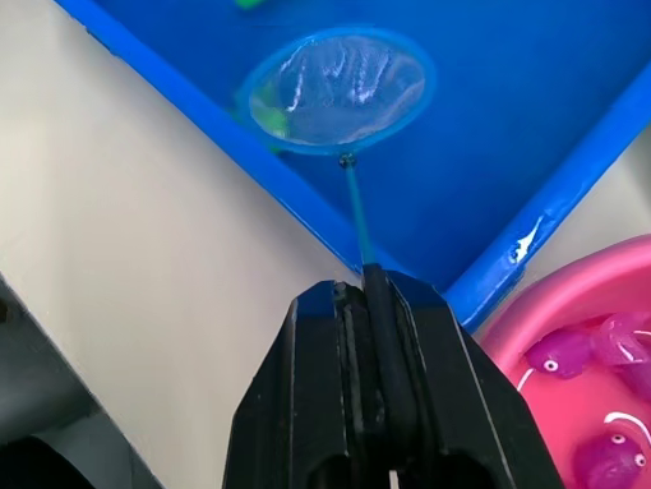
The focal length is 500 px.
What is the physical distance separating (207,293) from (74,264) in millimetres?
78

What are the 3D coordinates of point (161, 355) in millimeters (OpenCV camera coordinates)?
(-71, 48, 216)

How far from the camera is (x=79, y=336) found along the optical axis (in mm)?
233

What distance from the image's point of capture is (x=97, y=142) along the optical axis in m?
0.256

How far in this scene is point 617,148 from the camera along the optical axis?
0.442 ft

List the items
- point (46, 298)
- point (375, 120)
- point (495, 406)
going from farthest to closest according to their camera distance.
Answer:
point (46, 298)
point (375, 120)
point (495, 406)

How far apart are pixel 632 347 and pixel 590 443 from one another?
0.034 m

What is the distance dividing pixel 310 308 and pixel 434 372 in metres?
0.021

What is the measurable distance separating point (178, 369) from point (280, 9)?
0.580 ft

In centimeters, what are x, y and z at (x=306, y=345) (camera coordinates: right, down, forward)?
(-0.2, 1.4, 6.7)

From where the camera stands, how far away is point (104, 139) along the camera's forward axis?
25.5 cm

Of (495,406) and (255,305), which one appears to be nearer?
(495,406)

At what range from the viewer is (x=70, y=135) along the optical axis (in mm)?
264

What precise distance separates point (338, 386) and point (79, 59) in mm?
275

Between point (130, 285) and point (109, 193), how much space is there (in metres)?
0.050

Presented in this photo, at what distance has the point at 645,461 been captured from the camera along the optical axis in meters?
0.155

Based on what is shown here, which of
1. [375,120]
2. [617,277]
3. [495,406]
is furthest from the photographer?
[375,120]

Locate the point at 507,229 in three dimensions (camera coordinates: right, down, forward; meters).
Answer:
(0.050, -0.004, 0.137)

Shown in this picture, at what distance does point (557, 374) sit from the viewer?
162mm

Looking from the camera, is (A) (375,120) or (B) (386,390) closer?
(B) (386,390)

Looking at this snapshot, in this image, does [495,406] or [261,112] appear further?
[261,112]

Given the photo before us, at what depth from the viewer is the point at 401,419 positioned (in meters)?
0.060

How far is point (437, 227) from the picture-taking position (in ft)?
0.639
